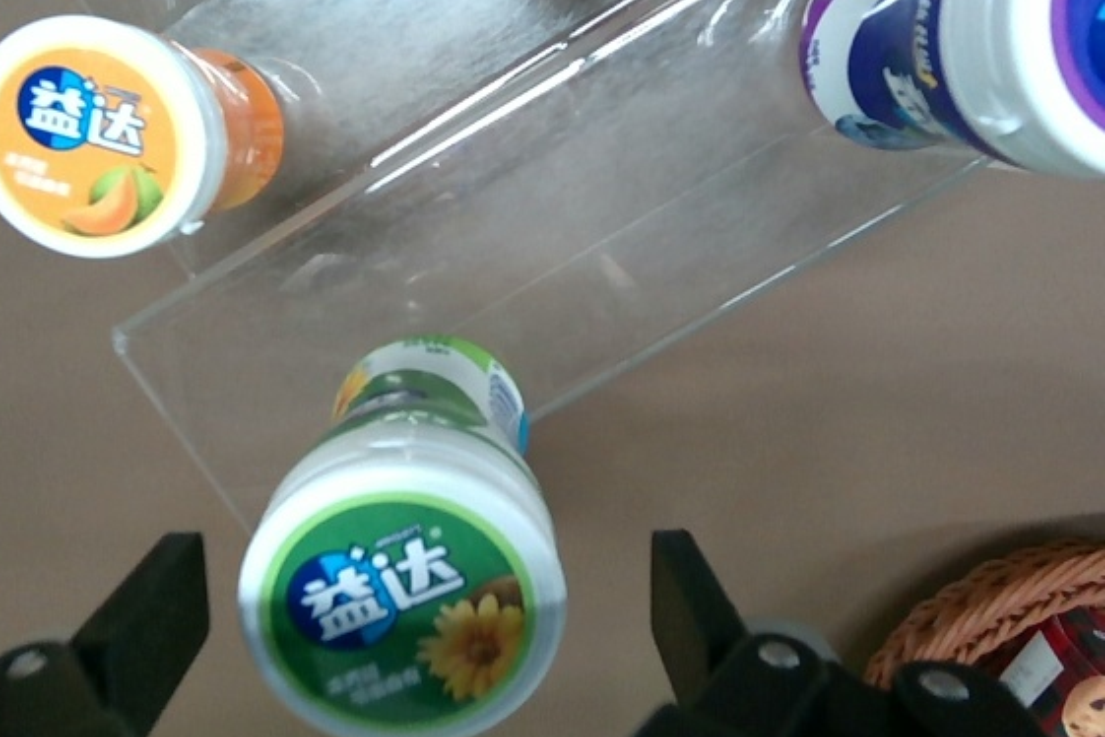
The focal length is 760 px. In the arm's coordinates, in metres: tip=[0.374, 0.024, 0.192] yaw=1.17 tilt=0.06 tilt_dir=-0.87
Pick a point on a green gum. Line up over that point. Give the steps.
Green gum: pixel (406, 584)
Spot straight below the gripper: (435, 539)
Gap right in the picture ≈ -0.001 m
Gap up in the picture ≈ 0.009 m (as if seen from straight overhead; perspective puts the point's pixel below the landing spot)
Picture right, in the arm's axes = (cos(yaw), sin(yaw)) = (cos(1.17), sin(1.17)) = (0.390, 0.921)
Picture up, in the arm's axes = (-sin(yaw), cos(yaw)) = (-0.921, 0.390)
Move = gap right * picture right + gap up * picture up = -0.001 * (0.390, 0.921) + 0.009 * (-0.921, 0.390) = (-0.009, 0.003) m
Goal = tip + move = (0.374, 0.024) + (-0.009, 0.003) = (0.365, 0.027) m
Length of the move = sqrt((-0.009)^2 + 0.003^2) = 0.009 m
Lined up before the move (within 0.02 m)? 0.009 < 0.02, so yes
